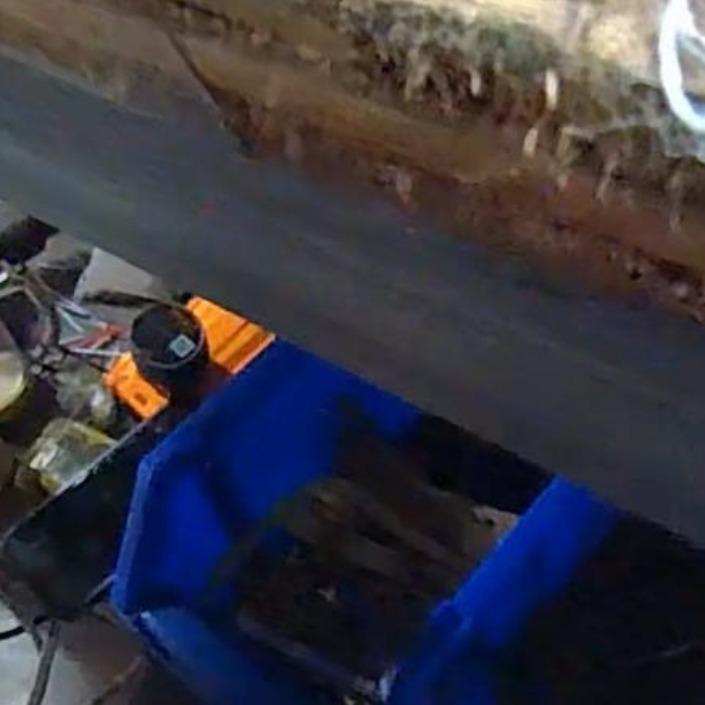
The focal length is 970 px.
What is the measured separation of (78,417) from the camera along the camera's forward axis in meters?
0.739

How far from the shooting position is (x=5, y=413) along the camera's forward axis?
720mm

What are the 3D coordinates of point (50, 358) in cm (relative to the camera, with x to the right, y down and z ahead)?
(-23.2, 0.5, 73.4)

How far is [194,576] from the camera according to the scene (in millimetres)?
582

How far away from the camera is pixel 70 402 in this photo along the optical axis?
29.02 inches

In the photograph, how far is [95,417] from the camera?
2.435 ft

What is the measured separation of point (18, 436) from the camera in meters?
0.728

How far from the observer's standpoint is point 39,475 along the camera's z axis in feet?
2.239

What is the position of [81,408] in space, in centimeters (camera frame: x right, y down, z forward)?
(-21.1, 4.4, 74.1)

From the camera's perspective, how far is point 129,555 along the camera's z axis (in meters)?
0.557

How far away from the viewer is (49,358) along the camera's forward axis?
73.3 centimetres
